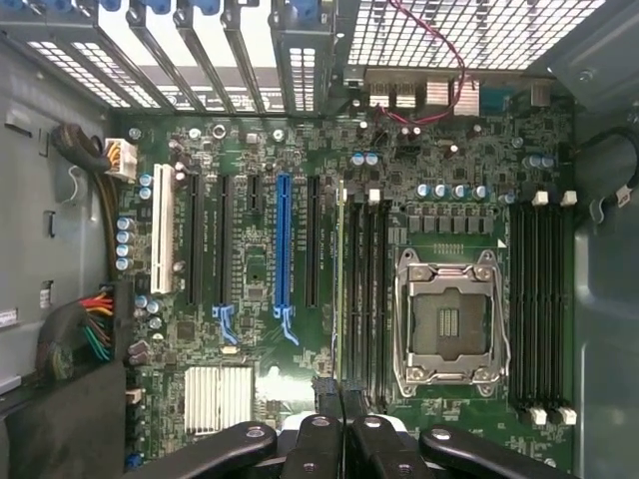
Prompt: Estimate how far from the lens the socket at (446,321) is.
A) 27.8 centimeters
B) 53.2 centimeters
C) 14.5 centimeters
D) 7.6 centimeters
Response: A

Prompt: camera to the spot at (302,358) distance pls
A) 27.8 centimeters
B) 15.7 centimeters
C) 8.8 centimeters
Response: A

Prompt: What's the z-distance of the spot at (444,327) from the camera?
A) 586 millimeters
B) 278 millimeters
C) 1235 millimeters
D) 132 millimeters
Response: B

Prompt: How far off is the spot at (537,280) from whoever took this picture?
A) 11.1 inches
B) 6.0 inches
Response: A

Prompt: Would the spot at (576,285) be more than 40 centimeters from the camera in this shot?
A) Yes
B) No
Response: B

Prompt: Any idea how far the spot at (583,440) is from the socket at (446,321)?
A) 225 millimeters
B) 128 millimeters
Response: B

